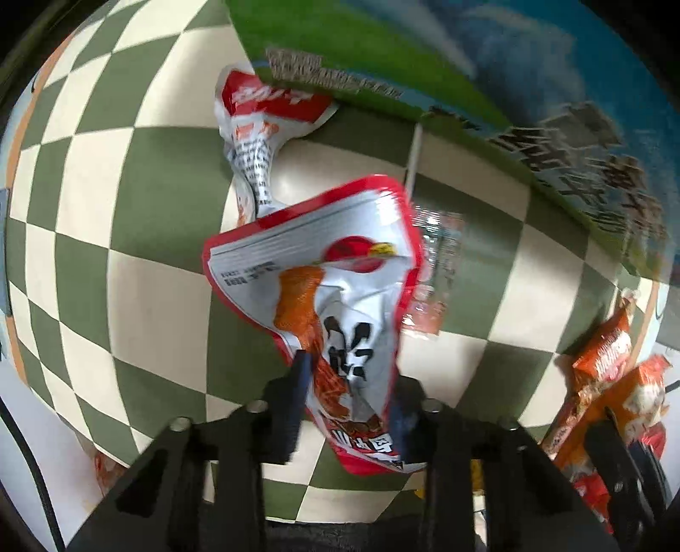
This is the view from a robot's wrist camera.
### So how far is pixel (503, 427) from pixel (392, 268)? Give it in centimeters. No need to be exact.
Roughly 6cm.

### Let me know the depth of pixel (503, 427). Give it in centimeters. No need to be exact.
Pixel (503, 427) sits about 6cm away.

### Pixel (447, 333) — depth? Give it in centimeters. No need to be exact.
I'd estimate 12cm.

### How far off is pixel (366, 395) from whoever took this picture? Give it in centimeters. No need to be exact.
Estimated at 9cm.

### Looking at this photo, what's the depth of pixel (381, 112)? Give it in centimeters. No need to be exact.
I'd estimate 9cm.

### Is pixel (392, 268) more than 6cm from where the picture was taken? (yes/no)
Yes

